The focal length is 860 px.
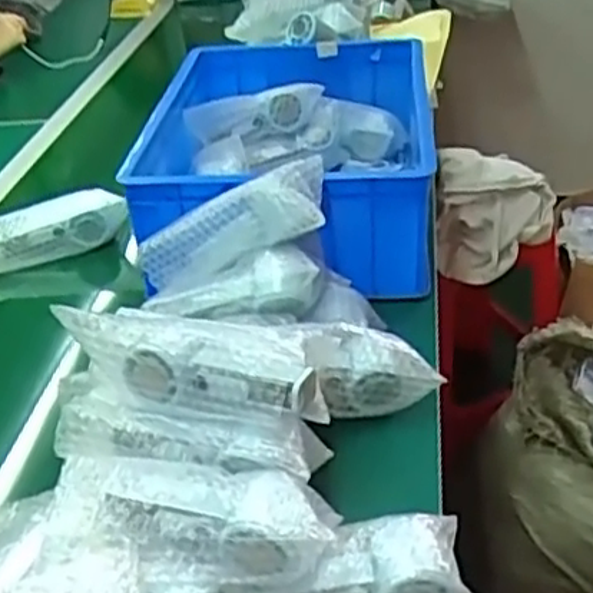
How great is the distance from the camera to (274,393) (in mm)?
656

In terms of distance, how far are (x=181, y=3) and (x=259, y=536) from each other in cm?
180.7

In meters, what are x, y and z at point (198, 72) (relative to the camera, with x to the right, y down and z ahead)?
(-0.139, -0.317, 1.220)

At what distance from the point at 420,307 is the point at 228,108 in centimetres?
43.0

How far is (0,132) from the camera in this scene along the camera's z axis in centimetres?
152.3

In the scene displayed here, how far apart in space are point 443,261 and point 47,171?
0.97 meters

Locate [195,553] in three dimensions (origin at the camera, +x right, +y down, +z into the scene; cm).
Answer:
(-7.1, 18.1, 60.8)

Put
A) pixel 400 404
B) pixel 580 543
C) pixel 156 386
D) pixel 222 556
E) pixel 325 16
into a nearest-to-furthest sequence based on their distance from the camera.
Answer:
pixel 222 556, pixel 156 386, pixel 400 404, pixel 580 543, pixel 325 16

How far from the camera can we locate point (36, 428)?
2.634 feet

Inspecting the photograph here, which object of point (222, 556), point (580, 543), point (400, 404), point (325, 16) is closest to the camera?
point (222, 556)

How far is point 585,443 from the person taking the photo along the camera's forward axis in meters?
1.24

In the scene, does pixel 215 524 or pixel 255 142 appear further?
pixel 255 142

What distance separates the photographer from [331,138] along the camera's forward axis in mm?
1215

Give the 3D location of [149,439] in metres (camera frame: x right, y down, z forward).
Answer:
(-0.115, 0.112, 0.678)

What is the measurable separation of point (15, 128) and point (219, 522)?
1104 millimetres

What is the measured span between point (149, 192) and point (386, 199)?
0.25 metres

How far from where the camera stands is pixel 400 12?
1.64 m

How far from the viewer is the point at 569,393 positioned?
4.291 ft

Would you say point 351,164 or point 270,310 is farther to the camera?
point 351,164

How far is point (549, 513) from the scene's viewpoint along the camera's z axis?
1.17m

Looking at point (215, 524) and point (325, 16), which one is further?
point (325, 16)

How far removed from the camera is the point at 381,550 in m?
0.62

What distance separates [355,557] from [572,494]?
0.65 metres
